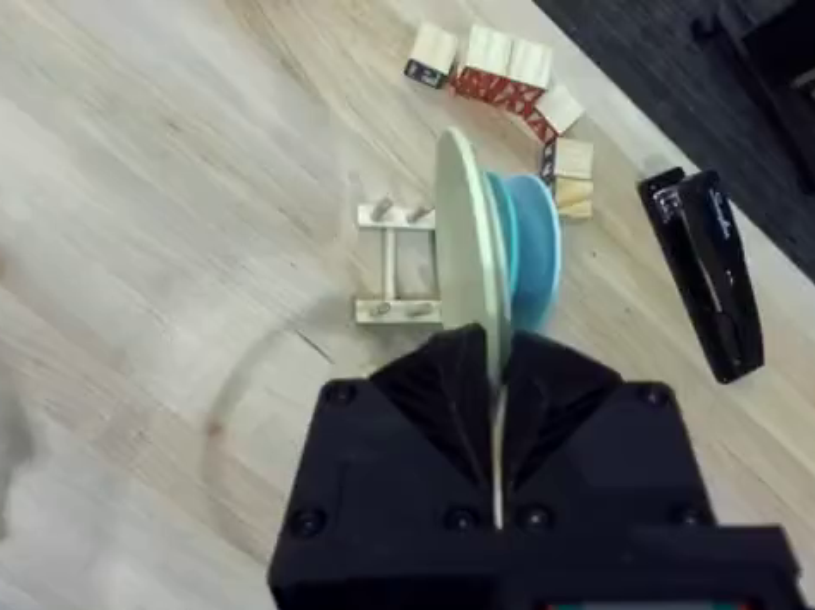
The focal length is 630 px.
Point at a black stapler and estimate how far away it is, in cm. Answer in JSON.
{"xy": [709, 274], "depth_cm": 49.5}
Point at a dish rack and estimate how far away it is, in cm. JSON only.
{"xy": [398, 267], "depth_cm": 46.2}
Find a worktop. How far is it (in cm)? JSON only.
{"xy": [138, 205], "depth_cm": 41.6}
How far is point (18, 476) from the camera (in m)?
0.392
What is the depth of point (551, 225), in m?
0.377
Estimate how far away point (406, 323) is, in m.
0.462
